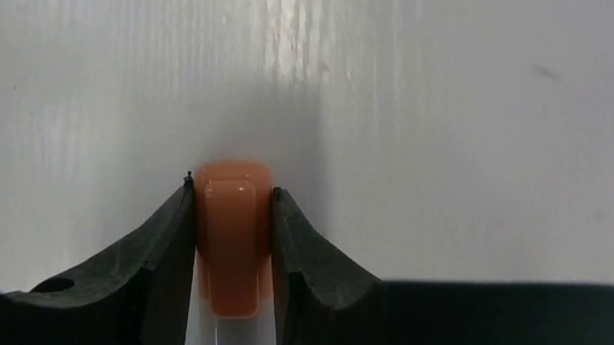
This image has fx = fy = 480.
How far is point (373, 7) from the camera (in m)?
0.15
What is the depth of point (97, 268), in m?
0.09
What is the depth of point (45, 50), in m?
0.15
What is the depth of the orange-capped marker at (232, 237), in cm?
14.2
